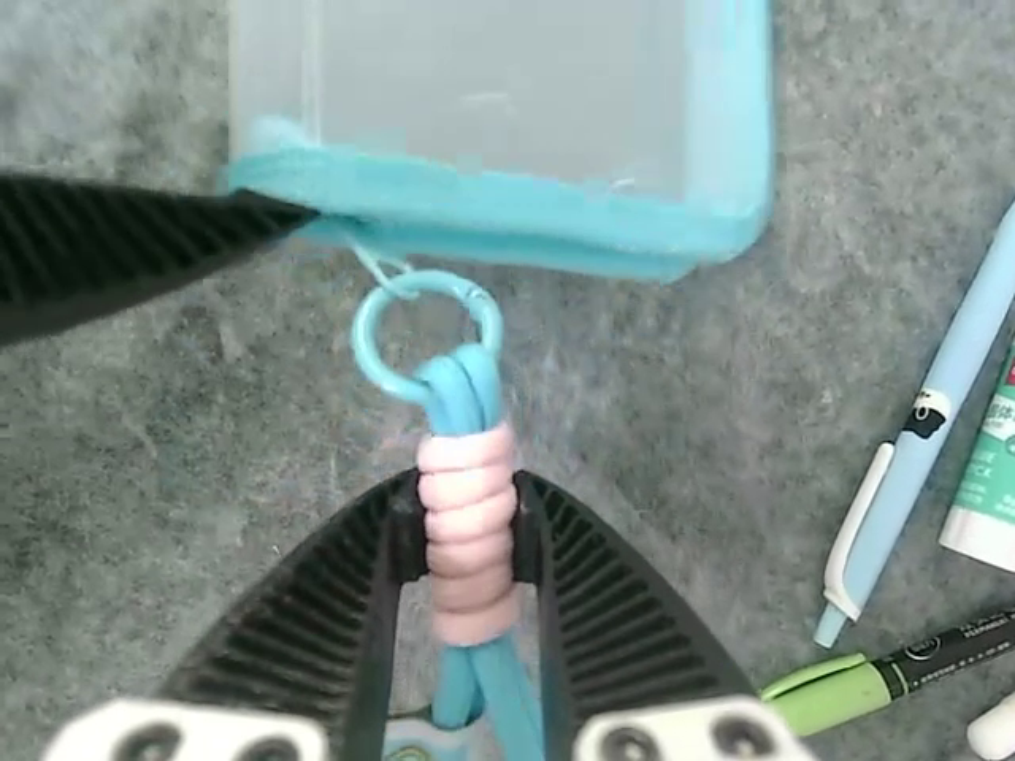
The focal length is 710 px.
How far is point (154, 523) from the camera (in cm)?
19.2
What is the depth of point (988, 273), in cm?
20.4
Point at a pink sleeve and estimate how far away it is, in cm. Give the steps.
Position in the image: (468, 531)
Opposite edges: (465, 436), (471, 643)
Apparent size = √((471 − 465)² + (643 − 436)²) = 207 px
True size ≈ 3.5 cm
Distance from the camera = focal length × true size ÷ apparent size = 710 × 3.5 ÷ 207 = 12.0 cm
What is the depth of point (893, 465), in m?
0.202
